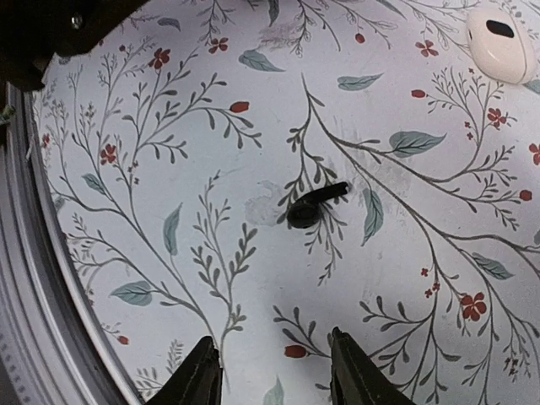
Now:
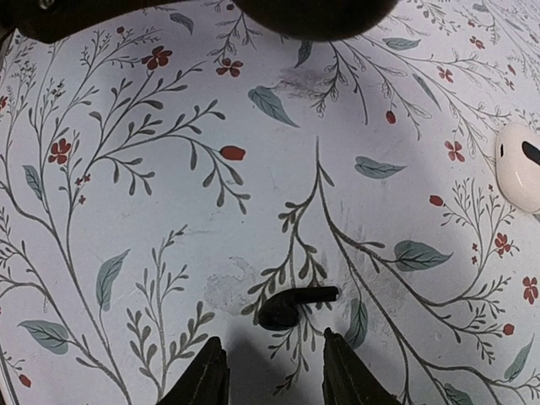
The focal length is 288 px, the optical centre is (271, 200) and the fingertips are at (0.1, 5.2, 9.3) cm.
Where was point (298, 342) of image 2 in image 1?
[327, 235]
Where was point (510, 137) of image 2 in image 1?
[474, 20]
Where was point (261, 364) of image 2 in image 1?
[302, 261]
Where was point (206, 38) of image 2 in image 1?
[192, 29]
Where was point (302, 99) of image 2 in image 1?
[282, 49]
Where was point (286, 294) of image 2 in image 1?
[307, 197]
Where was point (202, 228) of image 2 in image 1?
[231, 168]
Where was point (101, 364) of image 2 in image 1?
[180, 300]
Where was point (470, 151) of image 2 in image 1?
[442, 44]
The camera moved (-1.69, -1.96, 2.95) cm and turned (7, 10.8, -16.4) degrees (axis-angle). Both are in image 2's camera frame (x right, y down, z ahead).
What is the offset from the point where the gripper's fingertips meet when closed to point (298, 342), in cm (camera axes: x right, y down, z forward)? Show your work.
In image 1: (327, 235)
Lens distortion: too large to triangulate
Depth ≈ 10.3 cm
Right of the camera ≈ 1.1 cm
Down from the camera ≈ 5.5 cm
Offset = (right, down, depth) - fingertips = (1.1, 5.5, 10.3) - (0.1, 5.2, 9.3) = (1.0, 0.3, 1.0) cm
Is that point where the fingertips would close? maybe
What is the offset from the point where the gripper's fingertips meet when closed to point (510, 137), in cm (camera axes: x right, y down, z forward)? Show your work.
In image 1: (474, 20)
Lens distortion: too large to triangulate
Depth ≈ 12.1 cm
Right of the camera ≈ 13.6 cm
Down from the camera ≈ -3.6 cm
Offset = (right, down, depth) - fingertips = (13.6, -3.6, 12.1) - (0.1, 5.2, 9.3) = (13.5, -8.8, 2.8) cm
Is that point where the fingertips would close? no
